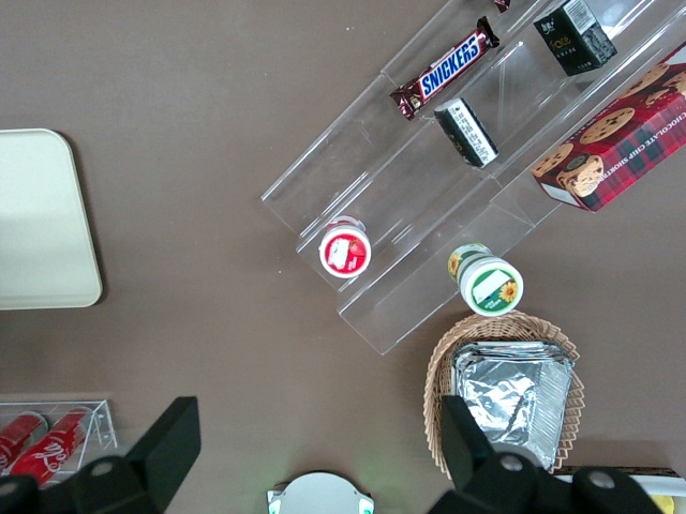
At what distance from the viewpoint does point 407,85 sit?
491 millimetres

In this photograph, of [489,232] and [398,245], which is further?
[398,245]

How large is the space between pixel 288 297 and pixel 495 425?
1.155 feet

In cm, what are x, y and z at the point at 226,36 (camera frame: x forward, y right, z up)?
(52.4, -15.1, 26.7)

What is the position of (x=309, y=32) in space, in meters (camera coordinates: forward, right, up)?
(0.525, -0.050, 0.272)

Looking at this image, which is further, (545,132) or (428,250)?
(428,250)

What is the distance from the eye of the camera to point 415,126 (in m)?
0.552

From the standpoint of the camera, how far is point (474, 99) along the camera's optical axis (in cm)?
53.8

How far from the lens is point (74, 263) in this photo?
1.972 ft

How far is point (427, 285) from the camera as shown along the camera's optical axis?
527 millimetres

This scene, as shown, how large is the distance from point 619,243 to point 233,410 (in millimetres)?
621

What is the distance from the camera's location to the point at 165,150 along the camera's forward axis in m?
0.562

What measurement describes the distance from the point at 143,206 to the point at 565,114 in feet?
1.765

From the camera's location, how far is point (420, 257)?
0.557 meters

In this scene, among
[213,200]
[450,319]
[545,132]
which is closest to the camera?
[545,132]

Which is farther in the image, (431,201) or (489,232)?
(431,201)

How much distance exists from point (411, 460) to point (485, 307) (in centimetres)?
42.3

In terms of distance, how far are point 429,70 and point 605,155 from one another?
21.1 cm

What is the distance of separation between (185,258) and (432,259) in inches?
13.49

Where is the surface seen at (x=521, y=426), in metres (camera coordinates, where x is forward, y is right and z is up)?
(0.600, 0.241, -0.243)

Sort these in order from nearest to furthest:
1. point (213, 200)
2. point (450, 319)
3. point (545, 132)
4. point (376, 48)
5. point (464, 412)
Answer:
point (464, 412), point (545, 132), point (376, 48), point (213, 200), point (450, 319)

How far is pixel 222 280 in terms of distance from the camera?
611mm

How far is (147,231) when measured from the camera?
59.2cm
